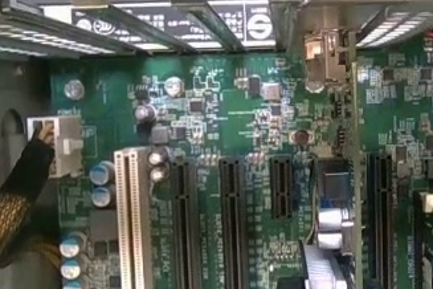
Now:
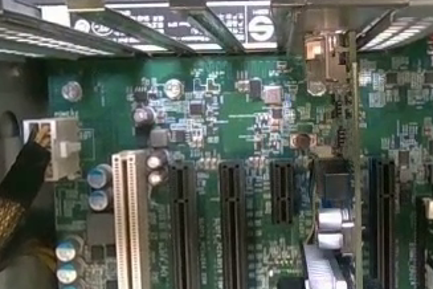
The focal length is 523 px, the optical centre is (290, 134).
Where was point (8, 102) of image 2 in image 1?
[12, 100]
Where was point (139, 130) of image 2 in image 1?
[140, 127]
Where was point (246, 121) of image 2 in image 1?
[246, 117]
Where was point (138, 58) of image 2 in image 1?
[139, 57]
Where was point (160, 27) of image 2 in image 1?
[161, 25]
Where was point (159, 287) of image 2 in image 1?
[161, 282]
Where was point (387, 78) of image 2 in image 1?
[384, 75]
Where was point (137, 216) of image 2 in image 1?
[139, 212]
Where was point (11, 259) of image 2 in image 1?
[16, 254]
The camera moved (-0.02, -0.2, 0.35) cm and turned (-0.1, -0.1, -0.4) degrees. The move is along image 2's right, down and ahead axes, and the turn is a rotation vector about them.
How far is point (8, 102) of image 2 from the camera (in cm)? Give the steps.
Same point in image 1: (12, 100)
Lens distortion: small
Corrected for the turn = (12, 100) rotated by (0.1, 0.1, 0.4) degrees = (13, 97)
Parallax in x = 13 − 8 = 5 px, too small to triangulate
Depth by eye ≈ 19.7 cm
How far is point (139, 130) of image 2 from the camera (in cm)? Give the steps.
Same point in image 1: (140, 127)
Lens distortion: small
Corrected for the turn = (140, 127) rotated by (0.1, 0.1, 0.4) degrees = (141, 125)
Parallax in y = 125 − 130 = -5 px, too small to triangulate
Depth by eye ≈ 21.4 cm
